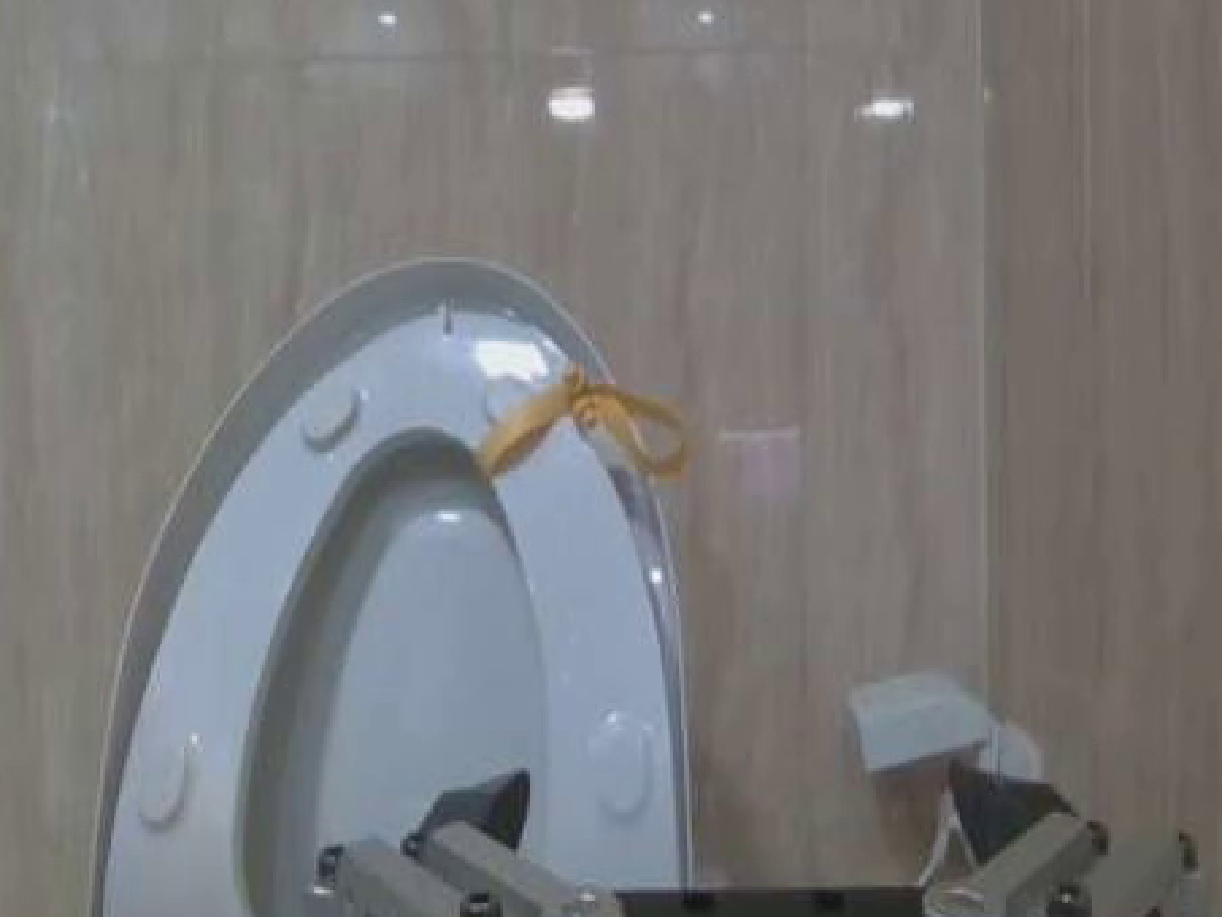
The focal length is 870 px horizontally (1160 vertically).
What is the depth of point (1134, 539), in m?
0.581
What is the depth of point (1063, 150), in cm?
69.6
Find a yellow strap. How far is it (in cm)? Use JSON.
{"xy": [609, 407], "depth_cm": 61.1}
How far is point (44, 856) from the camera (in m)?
0.885
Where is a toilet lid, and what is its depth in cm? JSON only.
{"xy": [374, 628], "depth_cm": 64.1}
